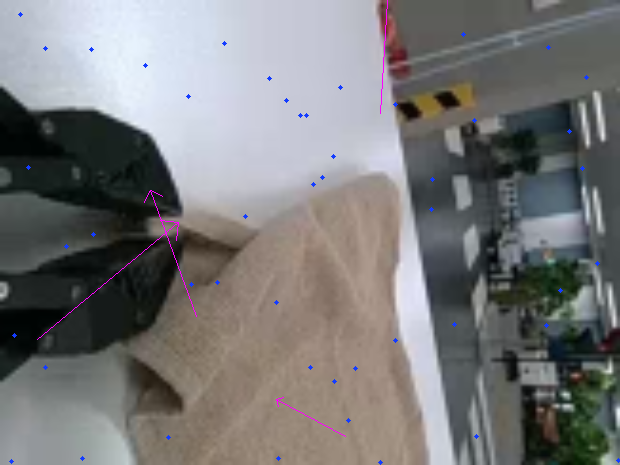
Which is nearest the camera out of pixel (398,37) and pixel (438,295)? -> Pixel (398,37).
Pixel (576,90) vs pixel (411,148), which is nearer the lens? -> Pixel (576,90).
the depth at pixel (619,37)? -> Roughly 164 centimetres.
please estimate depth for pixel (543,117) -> Roughly 750 centimetres.
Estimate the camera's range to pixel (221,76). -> Roughly 25 centimetres.
